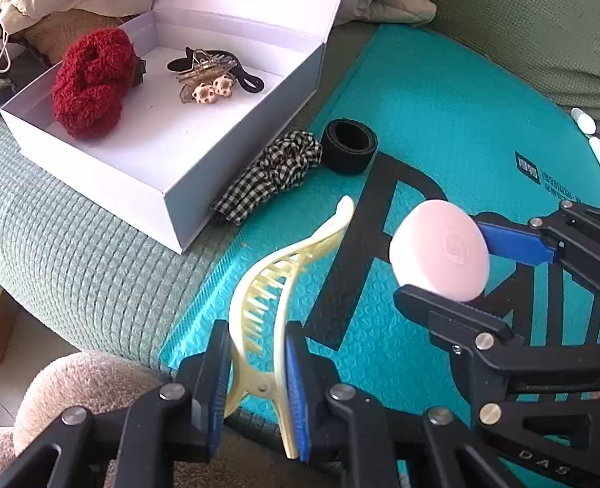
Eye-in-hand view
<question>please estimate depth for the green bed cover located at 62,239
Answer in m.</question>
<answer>Approx. 0.198 m</answer>
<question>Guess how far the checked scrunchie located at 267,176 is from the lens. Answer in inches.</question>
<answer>Approx. 8.5 in</answer>
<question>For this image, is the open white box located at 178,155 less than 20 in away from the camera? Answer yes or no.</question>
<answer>Yes</answer>
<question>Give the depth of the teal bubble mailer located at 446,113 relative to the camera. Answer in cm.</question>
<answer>Approx. 33.5 cm</answer>
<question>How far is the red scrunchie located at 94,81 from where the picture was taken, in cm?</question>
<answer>Approx. 21.7 cm</answer>
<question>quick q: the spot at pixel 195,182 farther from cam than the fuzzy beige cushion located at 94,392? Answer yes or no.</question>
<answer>Yes</answer>
